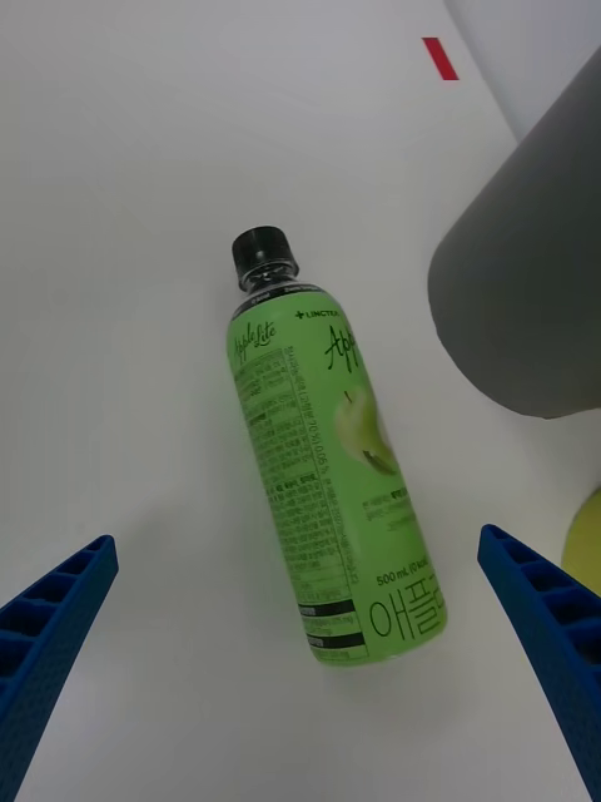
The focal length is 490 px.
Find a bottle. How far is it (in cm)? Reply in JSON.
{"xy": [356, 555], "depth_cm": 19.7}
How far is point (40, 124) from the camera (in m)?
0.27
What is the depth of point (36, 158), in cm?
26.8
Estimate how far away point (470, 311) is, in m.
0.29
